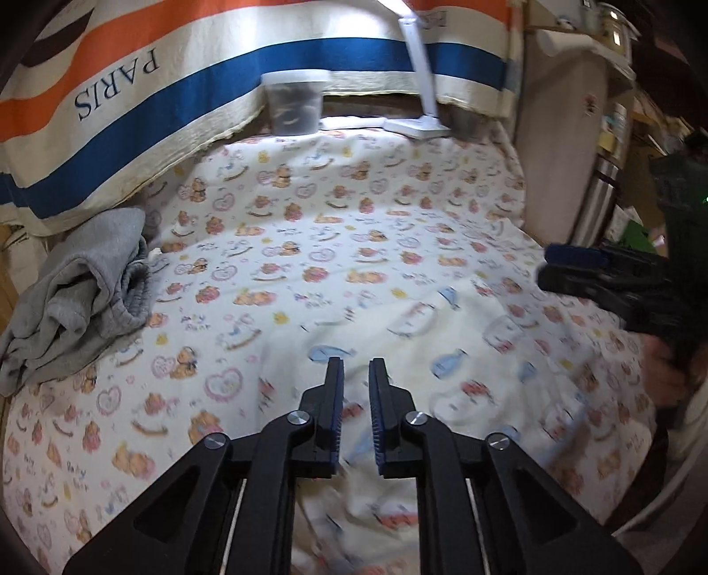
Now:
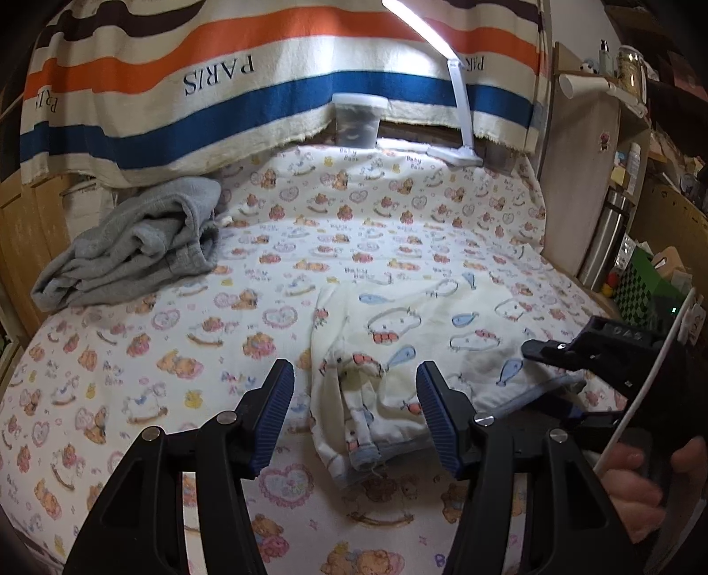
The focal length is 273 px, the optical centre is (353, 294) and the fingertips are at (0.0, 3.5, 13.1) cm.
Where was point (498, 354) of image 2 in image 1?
[491, 423]
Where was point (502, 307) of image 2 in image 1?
[492, 332]
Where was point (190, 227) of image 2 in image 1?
[104, 290]
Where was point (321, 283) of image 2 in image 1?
[267, 324]
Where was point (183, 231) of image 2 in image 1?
[100, 294]
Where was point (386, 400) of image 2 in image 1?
[356, 505]
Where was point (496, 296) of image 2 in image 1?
[483, 316]
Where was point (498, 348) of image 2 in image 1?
[492, 413]
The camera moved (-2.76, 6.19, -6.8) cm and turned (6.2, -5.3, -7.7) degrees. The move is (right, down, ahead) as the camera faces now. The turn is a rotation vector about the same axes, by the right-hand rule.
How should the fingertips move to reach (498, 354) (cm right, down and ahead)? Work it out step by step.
Match in image 1: (491, 423)
Lens distortion: too large to triangulate
Depth by eye ≈ 20.7 cm
Right of the camera ≈ 12.5 cm
Down from the camera ≈ 5.2 cm
Offset = (right, down, depth) − fingertips = (12.5, 5.2, 20.7) − (0.0, 3.5, 13.1) = (12.5, 1.7, 7.6) cm
If I closed now, would that point be between the fingertips? no
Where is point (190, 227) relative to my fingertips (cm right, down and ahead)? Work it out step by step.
Match in image 1: (104, 290)
Lens distortion: large, but it has little effect on this depth
Corrected for the turn = (104, 290) rotated by (-6.2, 5.3, 7.7) degrees = (148, 289)
Parallax in y = 289 − 227 = 62 px
Pixels from centre = 289 − 294 = -5 px
Depth = (focal length × move down − pixels from centre × move ahead) / parallax = (273 × 6.19 − (-5) × (-6.8)) / 62 = (1689.87 − 34) / 62 = 1655.87 / 62 = 26.7 cm
Right of the camera ≈ -18.6 cm
Down from the camera ≈ -7.8 cm
Offset = (right, down, depth) − fingertips = (-18.6, -7.8, 26.7) − (0.0, 3.5, 13.1) = (-18.6, -11.3, 13.6) cm
If I closed now, would that point be between the fingertips? no
